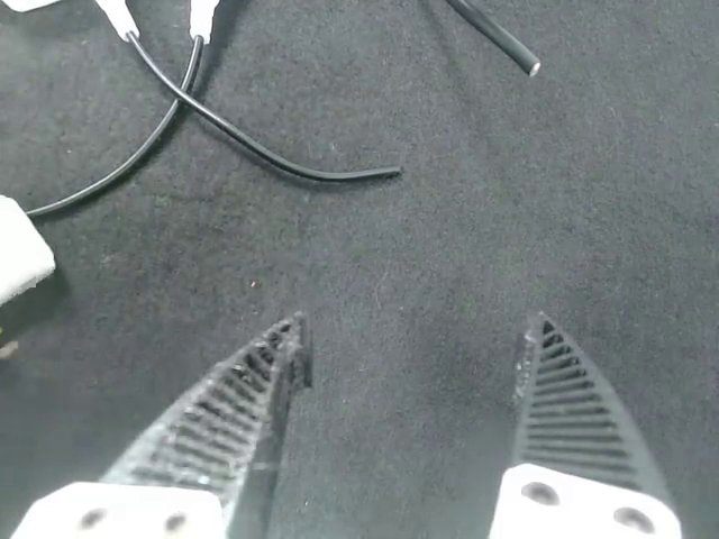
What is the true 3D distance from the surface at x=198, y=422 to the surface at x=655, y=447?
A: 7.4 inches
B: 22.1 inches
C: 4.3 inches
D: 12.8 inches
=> A: 7.4 inches
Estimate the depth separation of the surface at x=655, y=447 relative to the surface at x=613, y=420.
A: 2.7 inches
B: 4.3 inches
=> B: 4.3 inches
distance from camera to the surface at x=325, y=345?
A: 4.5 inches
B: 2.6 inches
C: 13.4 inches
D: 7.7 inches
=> D: 7.7 inches
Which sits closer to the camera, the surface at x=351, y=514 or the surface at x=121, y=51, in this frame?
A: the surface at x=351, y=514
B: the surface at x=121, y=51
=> A: the surface at x=351, y=514
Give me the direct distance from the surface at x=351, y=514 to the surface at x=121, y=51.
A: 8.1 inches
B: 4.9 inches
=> A: 8.1 inches
